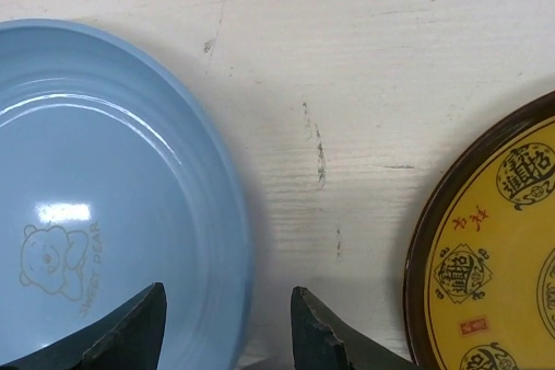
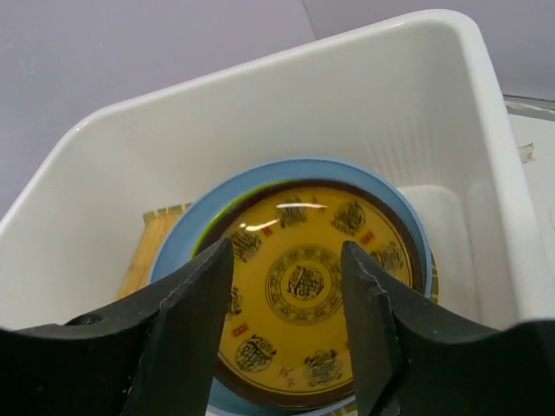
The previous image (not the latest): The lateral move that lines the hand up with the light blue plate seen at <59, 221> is 84mm to the left.
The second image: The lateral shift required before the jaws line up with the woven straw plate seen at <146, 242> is 147mm to the left.
